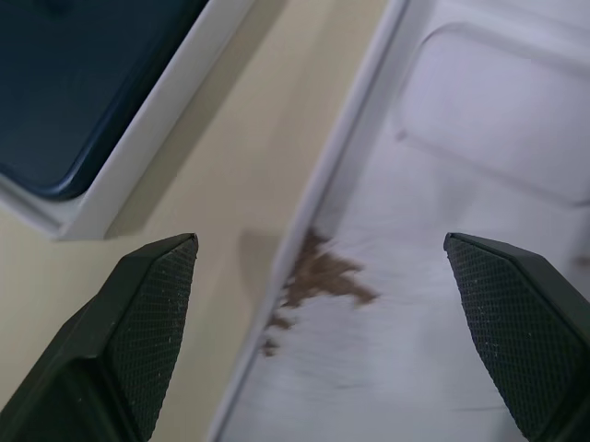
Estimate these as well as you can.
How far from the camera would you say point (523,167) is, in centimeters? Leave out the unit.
12.7
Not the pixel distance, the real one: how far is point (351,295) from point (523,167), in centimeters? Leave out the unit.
7.5
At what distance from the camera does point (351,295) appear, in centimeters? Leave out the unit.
12.9
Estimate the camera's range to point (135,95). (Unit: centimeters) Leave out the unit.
12.4
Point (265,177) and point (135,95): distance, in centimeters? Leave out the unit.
5.3
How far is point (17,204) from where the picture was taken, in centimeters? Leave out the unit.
12.4
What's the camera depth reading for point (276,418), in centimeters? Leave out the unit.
12.6
